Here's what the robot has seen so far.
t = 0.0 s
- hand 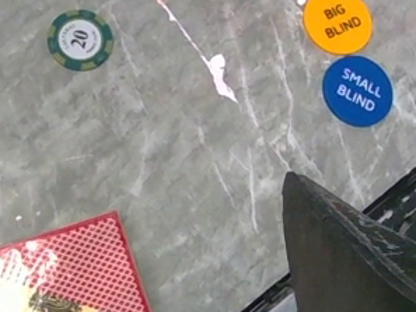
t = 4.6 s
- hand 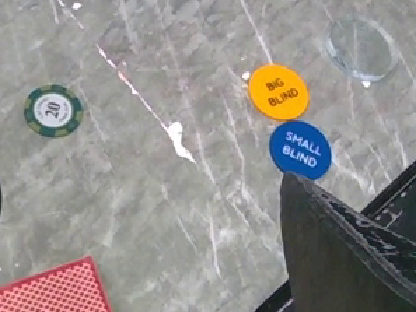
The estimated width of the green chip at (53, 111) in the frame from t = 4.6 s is 4 cm.
